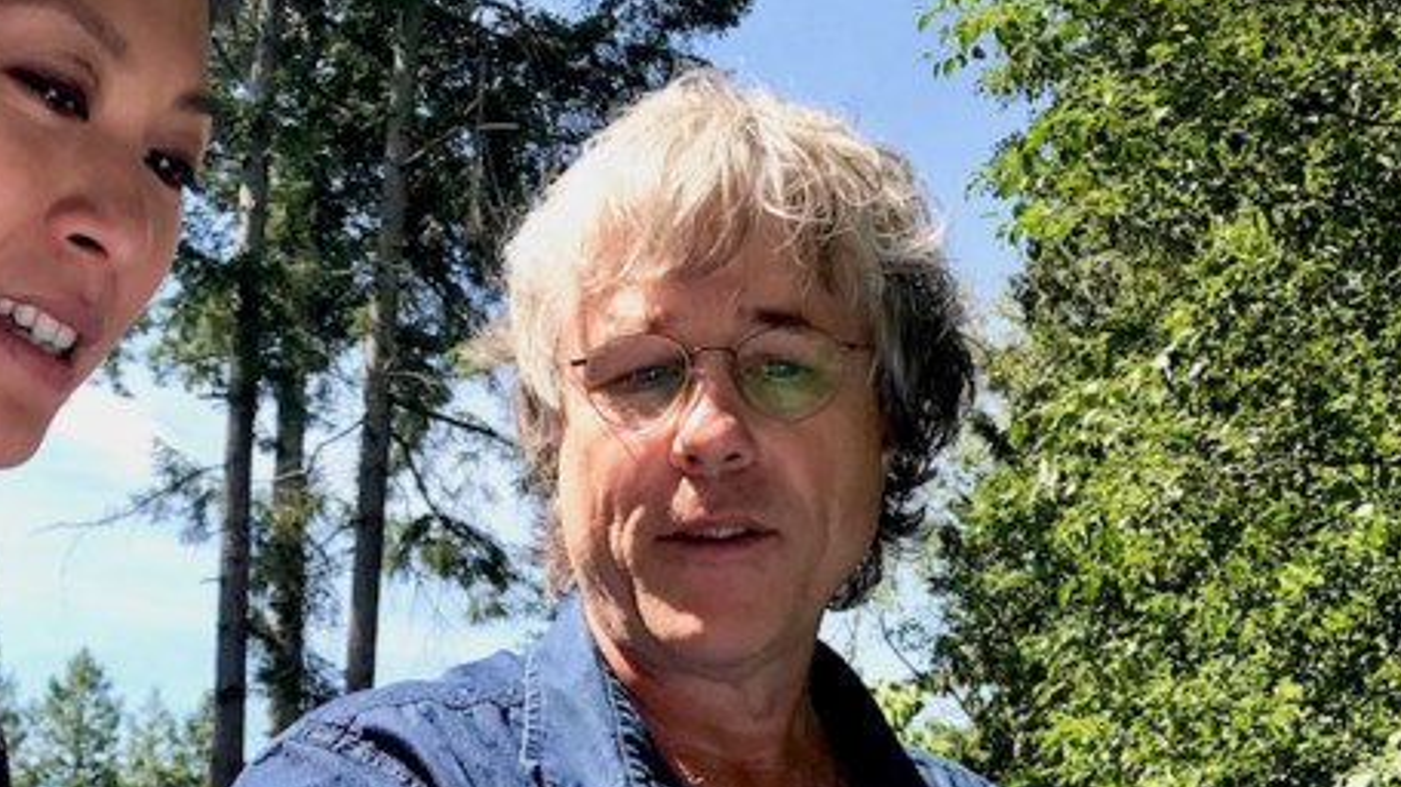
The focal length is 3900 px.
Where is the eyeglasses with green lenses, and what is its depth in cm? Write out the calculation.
Pixel: (754, 373)
Endpoints: (582, 379), (861, 367)
Span in the image = √((861 − 582)² + (379 − 367)²) = 279 px
Actual span ≈ 14.1 cm
Depth = focal length × actual span / span in the image = 3900 × 14.1 / 279 = 197.1 cm
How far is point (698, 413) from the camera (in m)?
1.955
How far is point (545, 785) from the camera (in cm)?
182.7
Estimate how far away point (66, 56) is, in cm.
130.0
